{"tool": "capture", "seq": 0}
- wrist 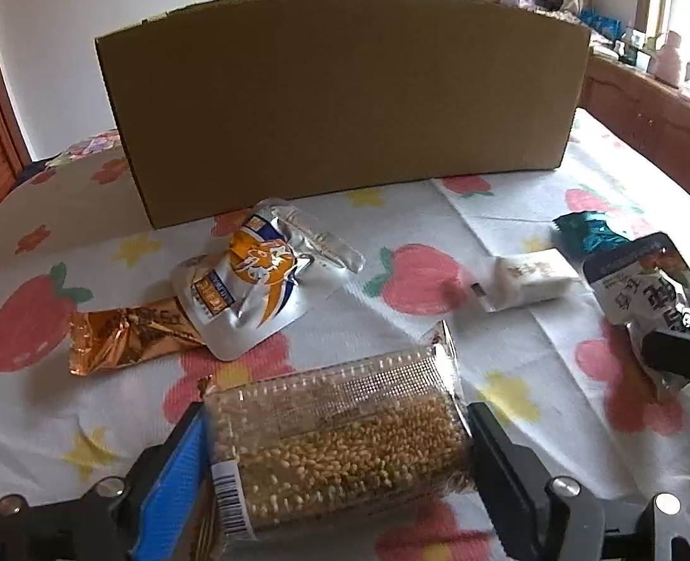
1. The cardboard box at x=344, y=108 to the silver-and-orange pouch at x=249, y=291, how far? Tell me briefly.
Just about 11.0 centimetres.
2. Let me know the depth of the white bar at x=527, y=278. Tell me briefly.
Close to 15.8 centimetres.
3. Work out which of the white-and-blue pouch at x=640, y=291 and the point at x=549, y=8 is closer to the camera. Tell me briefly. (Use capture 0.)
The white-and-blue pouch at x=640, y=291 is closer to the camera.
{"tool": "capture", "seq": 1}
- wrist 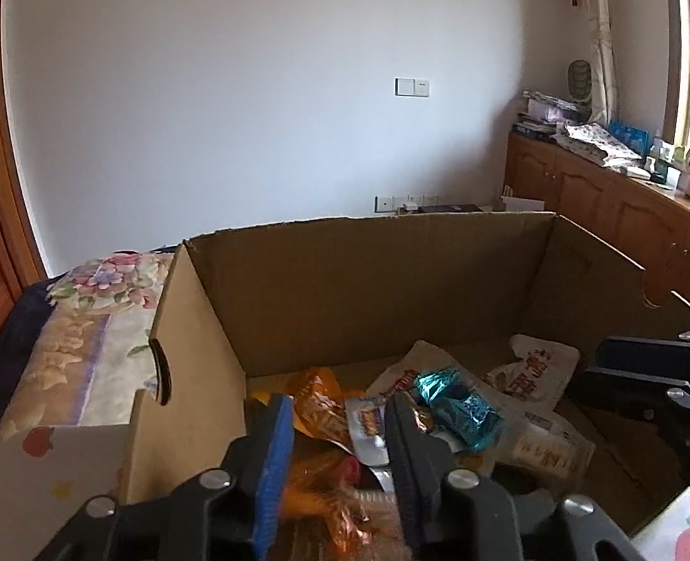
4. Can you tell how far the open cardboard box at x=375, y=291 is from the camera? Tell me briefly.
That's 28.6 centimetres.
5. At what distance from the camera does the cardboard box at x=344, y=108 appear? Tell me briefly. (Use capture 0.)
19.5 centimetres, roughly.
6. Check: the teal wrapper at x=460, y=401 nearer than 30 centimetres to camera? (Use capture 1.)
Yes.
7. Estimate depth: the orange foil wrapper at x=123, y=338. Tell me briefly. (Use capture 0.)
13.8 centimetres or so.
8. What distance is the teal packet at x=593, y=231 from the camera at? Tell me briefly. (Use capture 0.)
It's roughly 18.7 centimetres from the lens.
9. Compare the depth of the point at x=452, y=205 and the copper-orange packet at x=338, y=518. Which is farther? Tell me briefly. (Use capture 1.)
The point at x=452, y=205 is further.
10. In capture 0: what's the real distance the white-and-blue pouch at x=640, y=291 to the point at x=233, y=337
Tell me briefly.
It's about 18.8 centimetres.
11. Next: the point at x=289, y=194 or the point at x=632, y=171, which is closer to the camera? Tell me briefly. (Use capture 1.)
That would be the point at x=632, y=171.
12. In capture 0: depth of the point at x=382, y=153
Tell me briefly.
The camera is 22.3 centimetres from the point at x=382, y=153.
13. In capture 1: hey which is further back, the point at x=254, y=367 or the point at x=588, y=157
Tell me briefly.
Probably the point at x=588, y=157.
